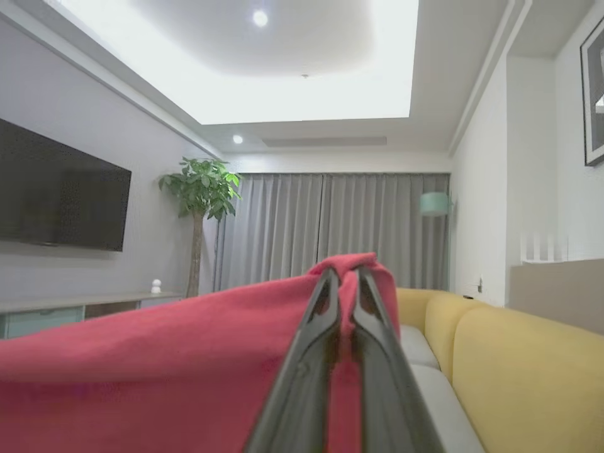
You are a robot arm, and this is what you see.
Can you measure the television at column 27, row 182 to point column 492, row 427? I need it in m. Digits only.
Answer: 2.73
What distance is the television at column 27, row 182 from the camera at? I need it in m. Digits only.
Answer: 2.11
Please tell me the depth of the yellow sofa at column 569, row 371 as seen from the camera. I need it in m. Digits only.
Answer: 0.49
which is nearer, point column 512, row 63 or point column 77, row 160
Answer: point column 512, row 63
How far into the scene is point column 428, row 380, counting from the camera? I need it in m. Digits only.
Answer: 1.21
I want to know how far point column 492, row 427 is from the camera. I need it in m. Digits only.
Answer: 0.76
